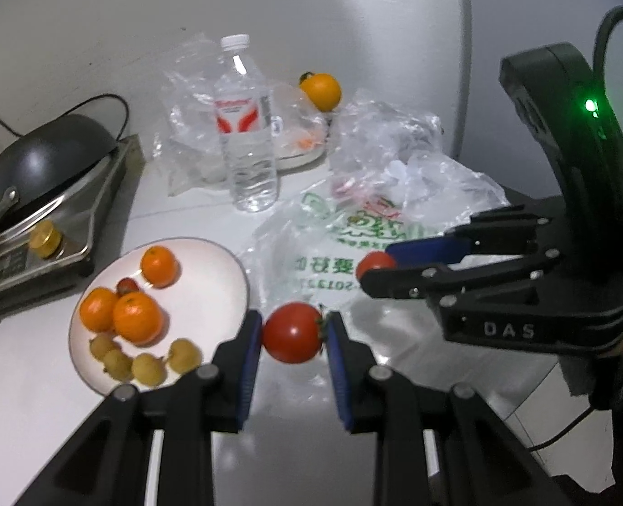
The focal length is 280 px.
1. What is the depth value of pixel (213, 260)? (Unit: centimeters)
25.5 centimeters
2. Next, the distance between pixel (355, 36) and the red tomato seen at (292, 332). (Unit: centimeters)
74.0 centimeters
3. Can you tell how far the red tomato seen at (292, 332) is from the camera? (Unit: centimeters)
10.8 centimeters
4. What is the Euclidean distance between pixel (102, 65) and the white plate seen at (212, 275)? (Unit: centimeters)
57.8 centimeters
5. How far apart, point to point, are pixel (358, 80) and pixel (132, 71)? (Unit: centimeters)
56.0 centimeters
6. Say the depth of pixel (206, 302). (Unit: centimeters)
23.7 centimeters
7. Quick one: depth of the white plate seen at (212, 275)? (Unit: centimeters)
25.4 centimeters
